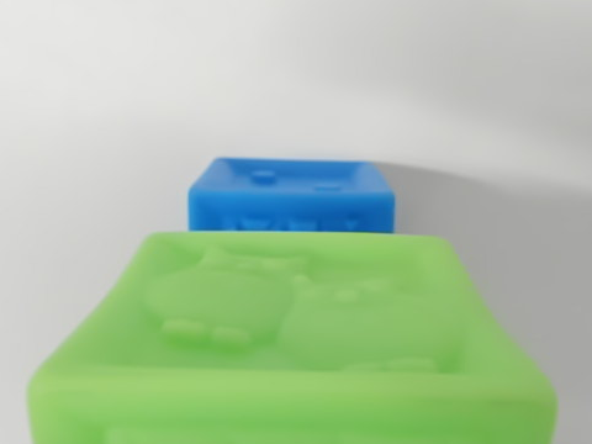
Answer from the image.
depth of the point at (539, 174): 205 millimeters.
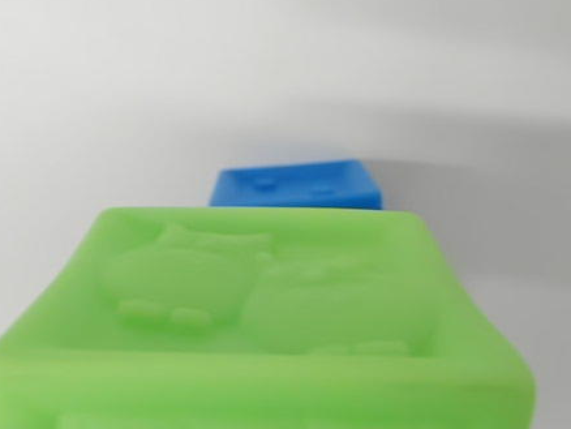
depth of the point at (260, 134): 243 millimeters.
